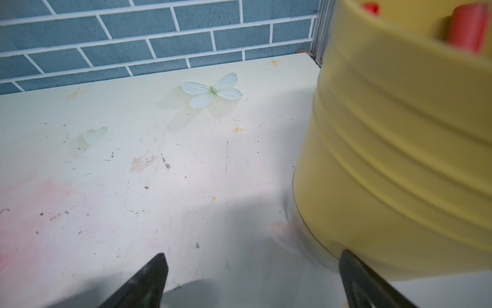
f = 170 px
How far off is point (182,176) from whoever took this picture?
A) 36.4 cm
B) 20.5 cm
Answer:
B
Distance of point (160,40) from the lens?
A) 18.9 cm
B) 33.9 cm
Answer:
B
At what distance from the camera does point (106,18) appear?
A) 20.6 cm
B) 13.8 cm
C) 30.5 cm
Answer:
C
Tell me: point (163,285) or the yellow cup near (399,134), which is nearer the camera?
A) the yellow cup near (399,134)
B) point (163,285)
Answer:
A
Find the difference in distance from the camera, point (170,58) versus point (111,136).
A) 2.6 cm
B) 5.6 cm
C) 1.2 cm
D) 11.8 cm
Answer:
D
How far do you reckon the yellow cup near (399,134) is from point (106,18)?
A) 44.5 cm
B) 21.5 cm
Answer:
A
